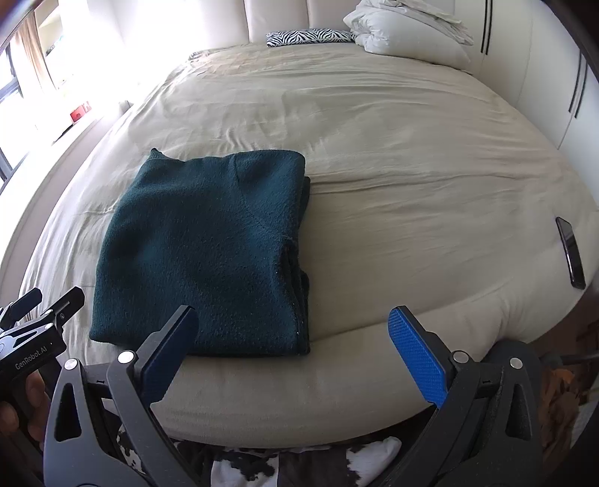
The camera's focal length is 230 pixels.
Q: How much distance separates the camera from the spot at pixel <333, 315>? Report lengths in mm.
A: It's roughly 195 mm from the lens.
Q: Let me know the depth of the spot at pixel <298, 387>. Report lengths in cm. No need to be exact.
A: Approximately 16 cm.
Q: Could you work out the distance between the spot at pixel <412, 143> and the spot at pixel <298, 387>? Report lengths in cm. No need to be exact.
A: Straight line: 39 cm.
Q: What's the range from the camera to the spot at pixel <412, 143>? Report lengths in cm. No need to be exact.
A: 34 cm from the camera.
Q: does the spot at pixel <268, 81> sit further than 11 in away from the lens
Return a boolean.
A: True
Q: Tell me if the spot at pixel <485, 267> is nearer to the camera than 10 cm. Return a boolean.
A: False
